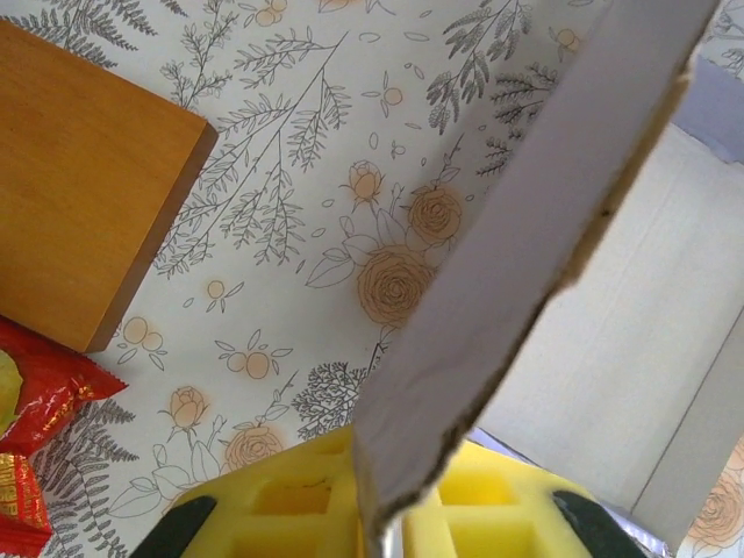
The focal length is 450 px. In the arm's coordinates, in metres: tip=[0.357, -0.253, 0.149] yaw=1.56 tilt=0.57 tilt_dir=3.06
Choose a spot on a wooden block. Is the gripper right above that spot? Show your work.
Wooden block: at (83, 174)
Where the gripper would land: (370, 379)
Error right in the picture ≈ -0.130 m
Error up in the picture ≈ 0.097 m
Picture right, in the arm's axes = (cos(yaw), sin(yaw)) = (cos(1.56), sin(1.56)) = (0.011, 1.000)
Picture up, in the arm's axes = (-sin(yaw), cos(yaw)) = (-1.000, 0.011)
Move = error right × picture right + error up × picture up = -0.130 × (0.011, 1.000) + 0.097 × (-1.000, 0.011) = (-0.098, -0.129) m
New position = tip + move = (0.357, -0.253) + (-0.098, -0.129) = (0.259, -0.382) m
Length of the move = √((-0.098)² + (-0.129)²) = 0.162 m
Lined up (within 0.02 m)? 0.162 ≥ 0.02, so no
